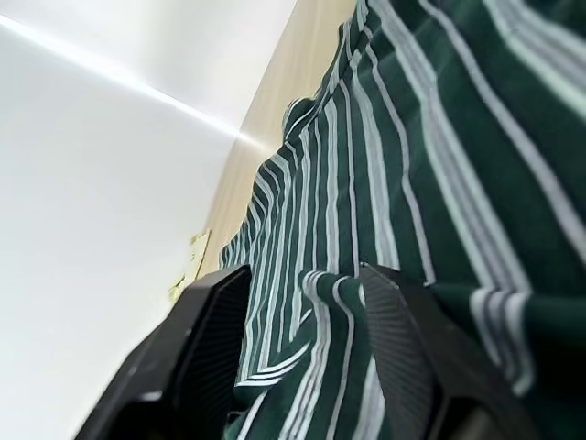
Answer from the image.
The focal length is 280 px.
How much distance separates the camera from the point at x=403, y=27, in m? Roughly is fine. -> 0.16
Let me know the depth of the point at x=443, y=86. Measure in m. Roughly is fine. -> 0.12
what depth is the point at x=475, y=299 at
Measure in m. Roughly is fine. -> 0.08
